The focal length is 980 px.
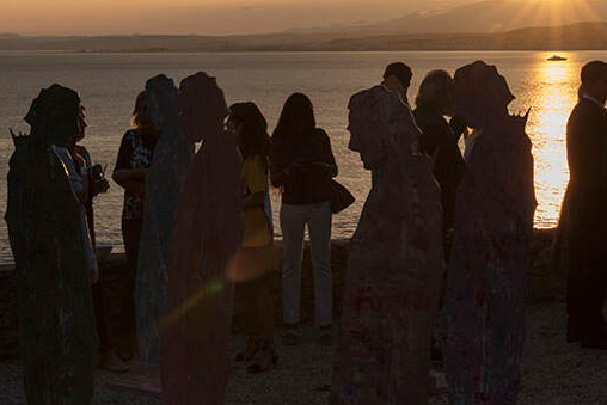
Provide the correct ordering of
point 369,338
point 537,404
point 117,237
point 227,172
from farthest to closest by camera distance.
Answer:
point 117,237 → point 537,404 → point 227,172 → point 369,338

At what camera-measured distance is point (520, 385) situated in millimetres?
6492

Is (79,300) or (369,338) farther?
(79,300)

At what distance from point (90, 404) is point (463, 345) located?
98.3 inches

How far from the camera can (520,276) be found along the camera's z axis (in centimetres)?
594

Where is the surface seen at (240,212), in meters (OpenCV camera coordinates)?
(-0.36, 0.05, 5.69)

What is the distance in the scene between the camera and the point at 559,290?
944 centimetres

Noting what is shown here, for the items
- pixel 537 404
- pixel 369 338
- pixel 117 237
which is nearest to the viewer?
pixel 369 338

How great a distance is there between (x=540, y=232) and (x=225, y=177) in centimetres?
492

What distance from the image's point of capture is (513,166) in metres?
5.77

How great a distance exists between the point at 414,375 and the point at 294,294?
4133mm

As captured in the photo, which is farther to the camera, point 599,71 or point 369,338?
point 599,71

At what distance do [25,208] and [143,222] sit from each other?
1.41m

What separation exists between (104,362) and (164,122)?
6.92 feet

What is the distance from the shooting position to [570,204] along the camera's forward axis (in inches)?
302

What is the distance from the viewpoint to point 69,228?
20.5ft

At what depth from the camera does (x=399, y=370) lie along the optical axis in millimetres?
4610

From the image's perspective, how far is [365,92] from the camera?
4.70 metres

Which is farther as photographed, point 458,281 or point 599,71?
point 599,71

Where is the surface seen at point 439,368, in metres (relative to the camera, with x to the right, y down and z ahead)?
(1.08, 1.32, 7.82)

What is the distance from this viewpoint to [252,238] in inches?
305

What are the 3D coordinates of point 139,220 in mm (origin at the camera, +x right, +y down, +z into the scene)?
(-1304, 136, 7974)

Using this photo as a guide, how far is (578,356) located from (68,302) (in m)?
4.03
